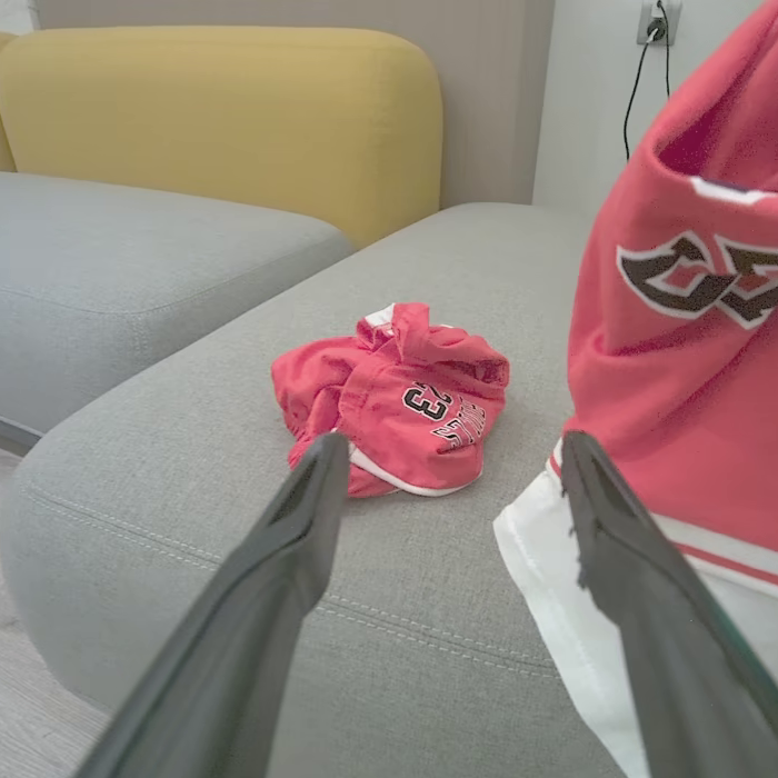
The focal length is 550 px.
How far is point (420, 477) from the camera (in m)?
0.379
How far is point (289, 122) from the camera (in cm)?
109.9
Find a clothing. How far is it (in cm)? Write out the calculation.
Position in the image: (400, 385)
Edges: (277, 400), (505, 400)
Size in pixels = 505 - 277 = 228 px
Physical size: about 17.5 cm
Depth = focal length * physical size / size in pixels = 550 * 17.5 / 228 = 42.2 cm
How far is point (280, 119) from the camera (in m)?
1.105
